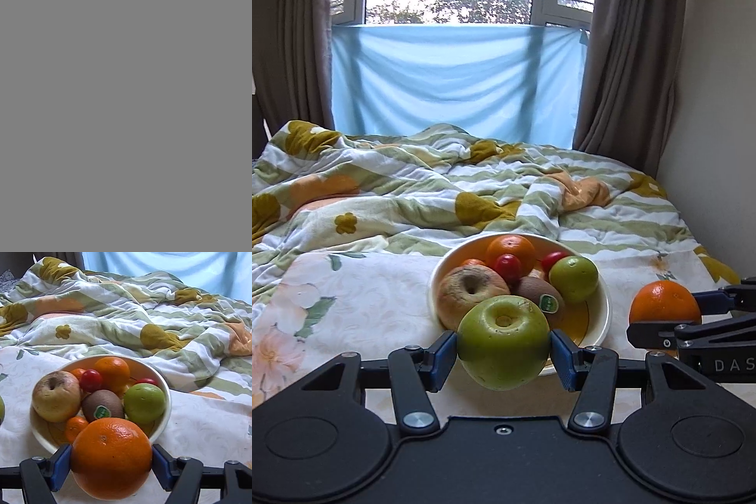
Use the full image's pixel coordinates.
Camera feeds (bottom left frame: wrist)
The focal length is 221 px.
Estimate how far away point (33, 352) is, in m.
0.473
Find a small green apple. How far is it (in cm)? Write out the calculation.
Position in the image: (145, 402)
Endpoints: (124, 404), (165, 402)
Size in pixels = √((165 - 124)² + (404 - 402)²) = 41 px
Real size ≈ 5.3 cm
Depth = focal length · real size / size in pixels = 221 · 5.3 / 41 = 28.6 cm
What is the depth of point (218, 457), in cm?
25.8
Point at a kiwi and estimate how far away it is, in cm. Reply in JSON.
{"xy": [104, 405], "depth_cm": 27.8}
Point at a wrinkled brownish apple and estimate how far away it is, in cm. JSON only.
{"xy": [57, 399], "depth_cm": 27.3}
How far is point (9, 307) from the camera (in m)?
0.971
